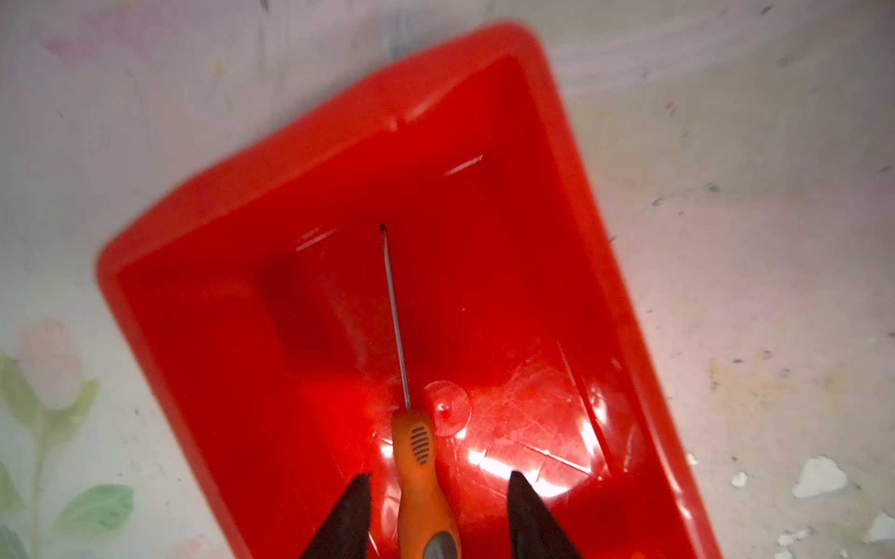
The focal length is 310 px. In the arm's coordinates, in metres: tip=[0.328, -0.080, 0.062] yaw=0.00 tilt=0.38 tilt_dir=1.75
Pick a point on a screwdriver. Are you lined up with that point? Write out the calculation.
Screwdriver: pixel (427, 525)
Where the gripper would land: (442, 409)
Error right in the picture ≈ -0.006 m
Error up in the picture ≈ -0.038 m
Picture right, in the arm's axes = (cos(yaw), sin(yaw)) = (cos(0.00), sin(0.00)) = (1.000, 0.000)
Picture up, in the arm's axes = (-sin(yaw), cos(yaw)) = (0.000, 1.000)
Move = error right × picture right + error up × picture up = -0.006 × (1.000, 0.000) + (-0.038) × (0.000, 1.000) = (-0.006, -0.038) m
Goal = tip + move = (0.328, -0.080) + (-0.006, -0.038) = (0.322, -0.118) m
Length of the move = √((-0.006)² + (-0.038)²) = 0.038 m
Lined up (within 0.02 m)? 0.038 ≥ 0.02, so no
